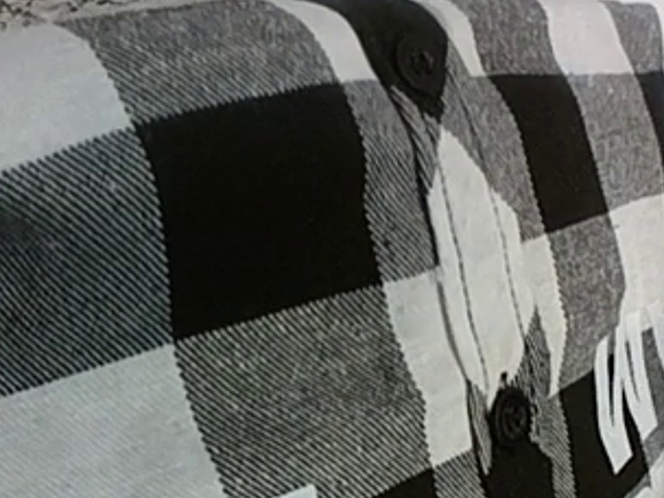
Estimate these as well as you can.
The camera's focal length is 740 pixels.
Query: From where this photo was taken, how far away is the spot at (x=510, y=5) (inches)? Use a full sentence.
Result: In this image, the depth of the spot at (x=510, y=5) is roughly 6.8 in.
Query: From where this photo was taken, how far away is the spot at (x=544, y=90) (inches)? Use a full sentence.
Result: In this image, the depth of the spot at (x=544, y=90) is roughly 6.6 in.
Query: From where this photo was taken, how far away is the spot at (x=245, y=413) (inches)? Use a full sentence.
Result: In this image, the depth of the spot at (x=245, y=413) is roughly 4.5 in.
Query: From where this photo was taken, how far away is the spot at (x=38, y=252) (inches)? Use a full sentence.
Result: In this image, the depth of the spot at (x=38, y=252) is roughly 3.8 in.
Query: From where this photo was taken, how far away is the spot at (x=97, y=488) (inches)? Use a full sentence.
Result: In this image, the depth of the spot at (x=97, y=488) is roughly 4.0 in.
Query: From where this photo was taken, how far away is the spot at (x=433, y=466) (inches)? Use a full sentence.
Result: In this image, the depth of the spot at (x=433, y=466) is roughly 5.1 in.
